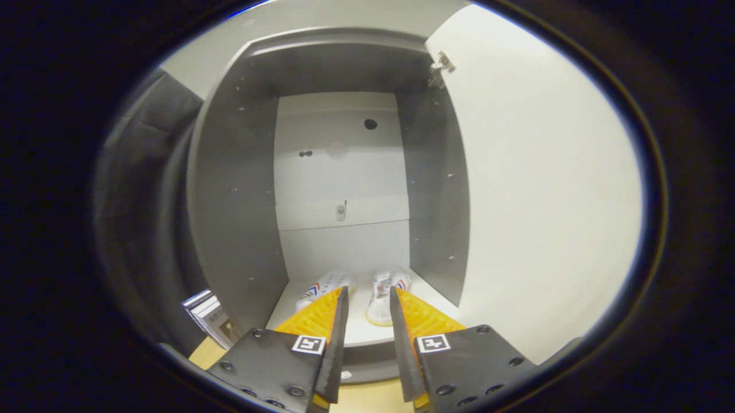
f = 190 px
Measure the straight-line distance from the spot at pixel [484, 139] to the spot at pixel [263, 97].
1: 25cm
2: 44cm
2
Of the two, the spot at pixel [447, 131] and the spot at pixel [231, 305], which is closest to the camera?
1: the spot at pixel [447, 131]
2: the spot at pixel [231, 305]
2
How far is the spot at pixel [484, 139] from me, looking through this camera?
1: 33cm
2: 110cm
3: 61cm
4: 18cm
4
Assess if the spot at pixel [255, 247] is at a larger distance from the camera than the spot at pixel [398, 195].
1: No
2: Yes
1
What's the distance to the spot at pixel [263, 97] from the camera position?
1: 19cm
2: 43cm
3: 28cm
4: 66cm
3
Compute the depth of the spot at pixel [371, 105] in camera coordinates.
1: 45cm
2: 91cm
1
